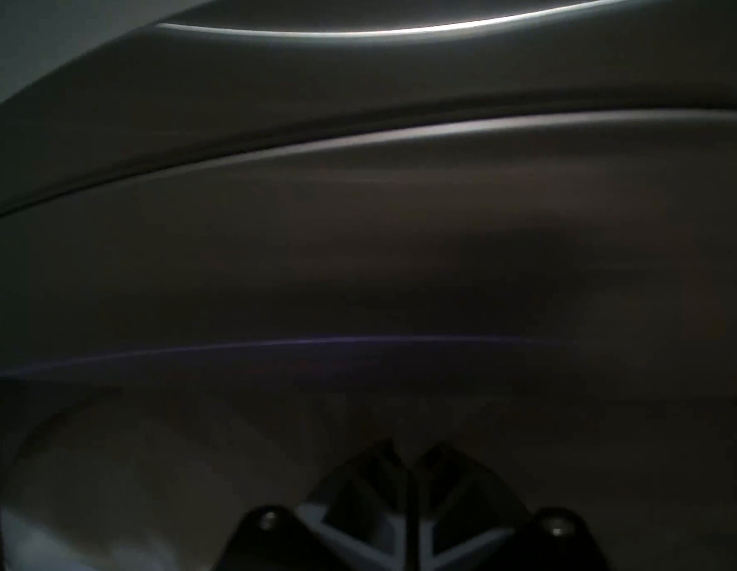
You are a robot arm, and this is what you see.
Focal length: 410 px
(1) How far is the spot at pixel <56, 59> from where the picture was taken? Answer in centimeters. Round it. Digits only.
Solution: 8
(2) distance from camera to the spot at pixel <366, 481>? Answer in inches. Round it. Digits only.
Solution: 4
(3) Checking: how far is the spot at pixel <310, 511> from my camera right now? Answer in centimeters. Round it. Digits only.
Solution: 7
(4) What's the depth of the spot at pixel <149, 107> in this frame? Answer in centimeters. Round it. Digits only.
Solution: 7
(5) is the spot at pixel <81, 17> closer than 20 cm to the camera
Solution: Yes
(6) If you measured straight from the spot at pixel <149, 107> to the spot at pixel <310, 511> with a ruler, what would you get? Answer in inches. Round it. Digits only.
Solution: 3
